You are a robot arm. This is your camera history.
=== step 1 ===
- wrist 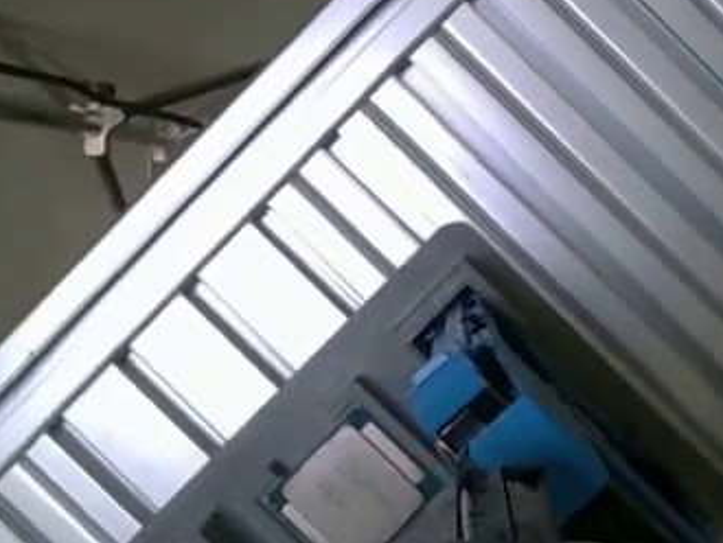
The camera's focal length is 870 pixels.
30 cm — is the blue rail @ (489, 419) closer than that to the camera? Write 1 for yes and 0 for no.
1
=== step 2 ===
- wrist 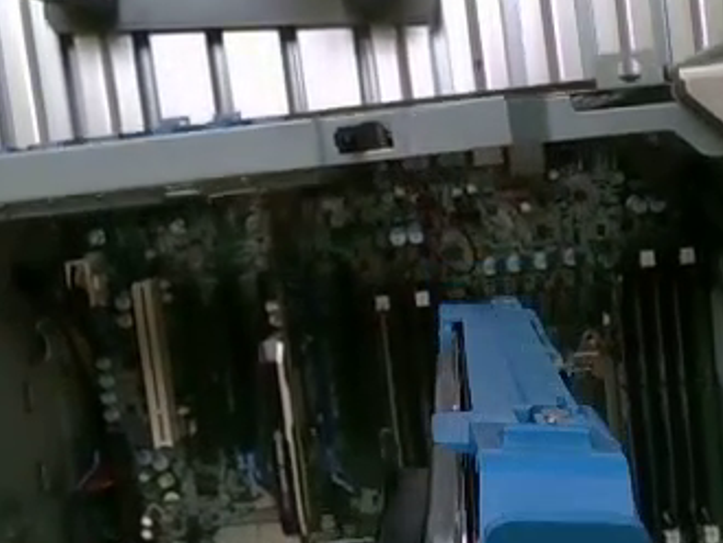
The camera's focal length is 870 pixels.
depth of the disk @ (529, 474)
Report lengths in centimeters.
11.4
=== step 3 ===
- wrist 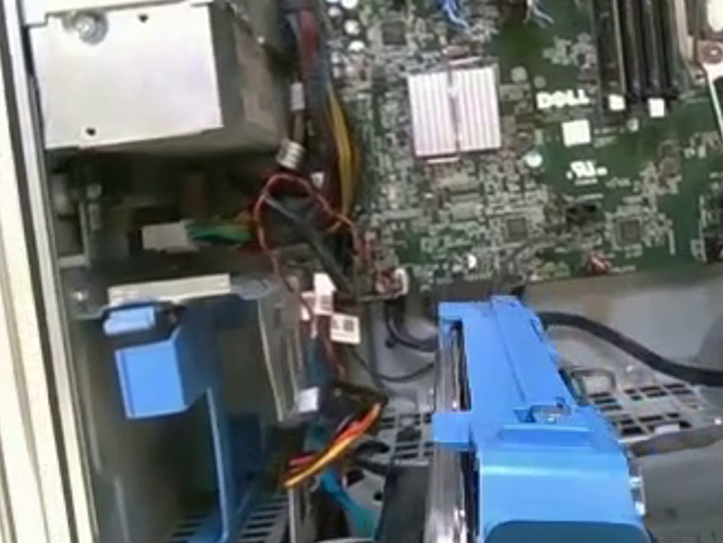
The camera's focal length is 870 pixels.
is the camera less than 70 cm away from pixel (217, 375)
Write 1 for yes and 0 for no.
1
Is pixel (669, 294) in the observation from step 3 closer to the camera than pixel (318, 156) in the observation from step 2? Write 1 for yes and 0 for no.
0
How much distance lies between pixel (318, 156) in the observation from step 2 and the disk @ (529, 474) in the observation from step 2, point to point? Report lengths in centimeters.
20.0
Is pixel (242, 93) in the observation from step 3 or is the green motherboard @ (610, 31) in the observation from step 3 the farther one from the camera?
green motherboard @ (610, 31) in the observation from step 3
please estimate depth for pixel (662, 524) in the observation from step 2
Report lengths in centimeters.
45.5
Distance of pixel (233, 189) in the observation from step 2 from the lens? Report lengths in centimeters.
39.9
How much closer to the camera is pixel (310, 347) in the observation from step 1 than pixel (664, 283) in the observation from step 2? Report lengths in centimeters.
10.0
